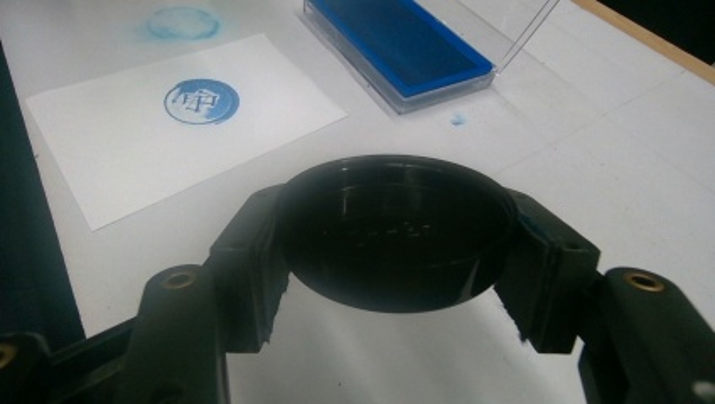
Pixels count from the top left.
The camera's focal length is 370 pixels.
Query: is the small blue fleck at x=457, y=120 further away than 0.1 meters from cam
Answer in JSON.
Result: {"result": true}
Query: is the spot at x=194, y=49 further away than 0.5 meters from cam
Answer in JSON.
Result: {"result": false}
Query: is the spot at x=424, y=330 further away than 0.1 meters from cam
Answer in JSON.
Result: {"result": true}
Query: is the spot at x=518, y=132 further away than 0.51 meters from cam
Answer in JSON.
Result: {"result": false}
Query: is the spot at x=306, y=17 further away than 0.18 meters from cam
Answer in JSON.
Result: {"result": true}
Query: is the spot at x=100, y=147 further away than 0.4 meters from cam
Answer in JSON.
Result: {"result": false}
